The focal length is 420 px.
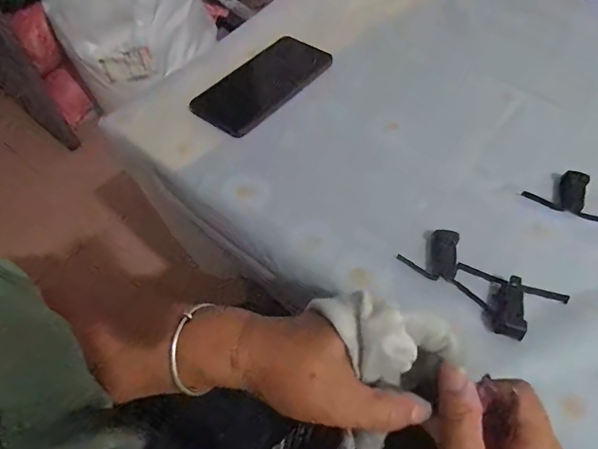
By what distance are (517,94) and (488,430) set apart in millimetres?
379

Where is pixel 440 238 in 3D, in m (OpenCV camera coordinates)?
(0.119, 0.011, 0.358)

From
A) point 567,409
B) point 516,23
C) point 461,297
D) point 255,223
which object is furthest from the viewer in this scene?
point 516,23

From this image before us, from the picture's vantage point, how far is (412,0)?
54.5cm

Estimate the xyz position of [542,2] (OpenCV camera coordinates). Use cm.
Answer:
(32.5, -29.6, 56.6)

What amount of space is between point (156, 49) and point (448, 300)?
91.5 centimetres

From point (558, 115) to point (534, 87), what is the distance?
0.156 ft

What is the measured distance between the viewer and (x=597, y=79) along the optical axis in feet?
1.59

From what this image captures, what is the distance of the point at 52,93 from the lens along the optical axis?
1.08 m

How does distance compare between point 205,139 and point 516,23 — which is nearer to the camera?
point 205,139

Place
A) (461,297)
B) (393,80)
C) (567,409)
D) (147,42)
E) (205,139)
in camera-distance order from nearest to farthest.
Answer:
1. (567,409)
2. (461,297)
3. (205,139)
4. (393,80)
5. (147,42)

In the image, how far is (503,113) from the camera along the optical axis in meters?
0.45

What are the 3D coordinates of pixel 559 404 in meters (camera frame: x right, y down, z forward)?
(0.176, 0.122, 0.287)

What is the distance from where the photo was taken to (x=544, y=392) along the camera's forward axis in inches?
11.43

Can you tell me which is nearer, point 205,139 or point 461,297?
point 461,297

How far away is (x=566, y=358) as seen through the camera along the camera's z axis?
30.5cm

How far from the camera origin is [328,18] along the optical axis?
1.776 feet

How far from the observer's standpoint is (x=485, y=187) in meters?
0.40

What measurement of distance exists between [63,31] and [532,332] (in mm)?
1147

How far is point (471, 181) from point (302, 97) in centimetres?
20.1

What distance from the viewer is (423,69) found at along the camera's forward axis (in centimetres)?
48.4

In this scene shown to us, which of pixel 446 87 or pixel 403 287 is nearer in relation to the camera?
pixel 403 287

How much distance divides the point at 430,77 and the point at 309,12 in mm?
188
